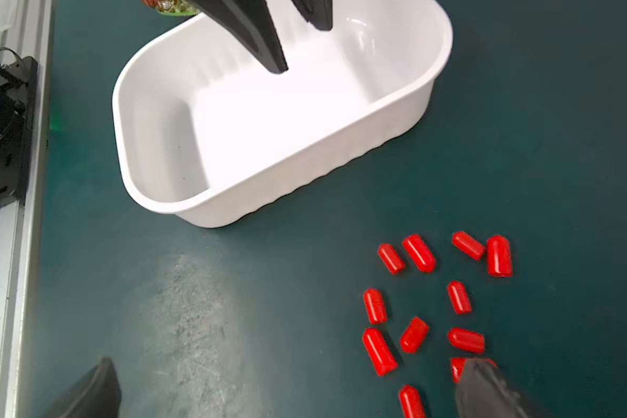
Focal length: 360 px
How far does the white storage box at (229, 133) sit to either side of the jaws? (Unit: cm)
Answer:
5.2 centimetres left
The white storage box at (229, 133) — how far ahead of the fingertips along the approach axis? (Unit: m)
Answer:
0.259 metres
